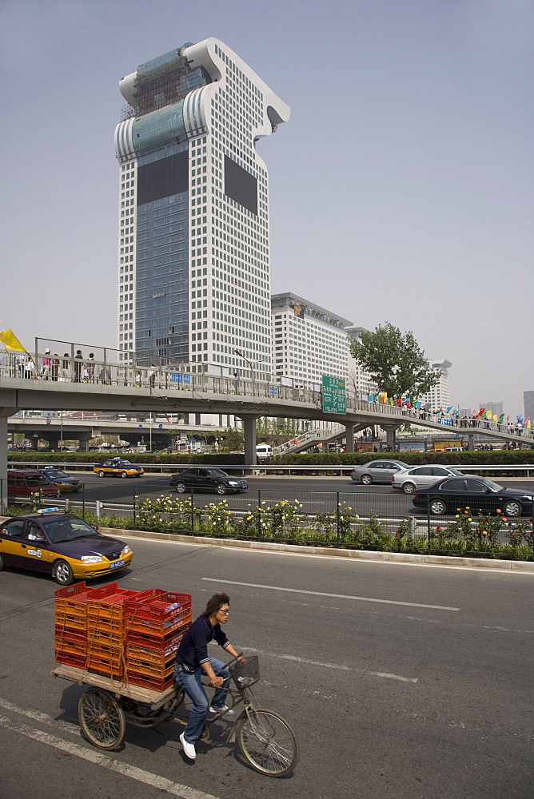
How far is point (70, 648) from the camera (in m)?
5.332
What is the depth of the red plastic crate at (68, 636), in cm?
535.2
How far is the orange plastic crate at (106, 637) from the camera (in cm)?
505.9
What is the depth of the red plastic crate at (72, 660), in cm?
533.2
